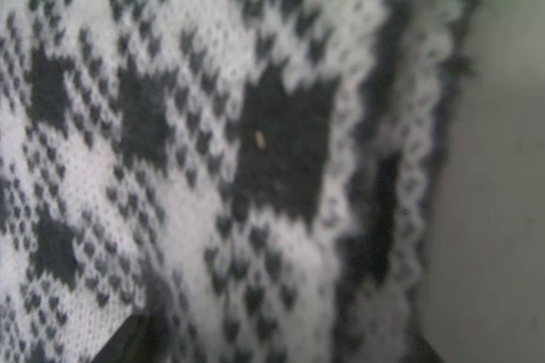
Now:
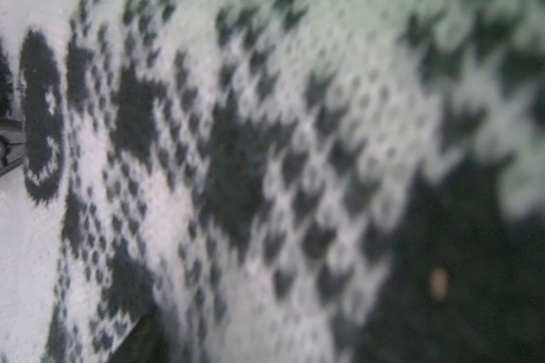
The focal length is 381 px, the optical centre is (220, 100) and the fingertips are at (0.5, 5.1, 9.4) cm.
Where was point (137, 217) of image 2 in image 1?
[56, 180]
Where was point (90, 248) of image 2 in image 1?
[16, 220]
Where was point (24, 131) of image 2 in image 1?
out of view
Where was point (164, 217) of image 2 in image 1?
[85, 173]
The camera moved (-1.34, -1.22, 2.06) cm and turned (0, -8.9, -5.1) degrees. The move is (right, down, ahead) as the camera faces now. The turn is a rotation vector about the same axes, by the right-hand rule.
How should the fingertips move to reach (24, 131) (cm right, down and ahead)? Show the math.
Match in image 1: out of view, so can't triangulate
Estimated depth ≈ 15.9 cm
Right of the camera = (x − centre x) × depth / focal length = (24 − 220) × 15.9 / 381 = -8.2 cm
Down from the camera = (y − centre y) × depth / focal length = (131 − 100) × 15.9 / 381 = 1.3 cm
Offset = (right, down, depth) − fingertips = (-8.2, 1.3, 15.9) − (0.5, 5.1, 9.4) = (-8.7, -3.8, 6.5) cm
If I closed now, would that point be between the fingertips? no
